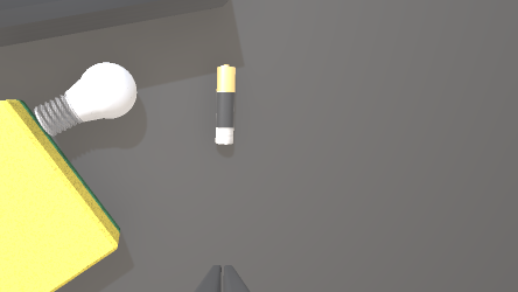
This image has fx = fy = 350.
What's the horizontal offset of the bulb from the tool tip in this view? (in mm)
Left by 64 mm.
In this wrist-cam shot, should you move up or down to point straight at the bulb?
Up.
Which way should the end effector shift to line up with the sponge, left or right?
Left.
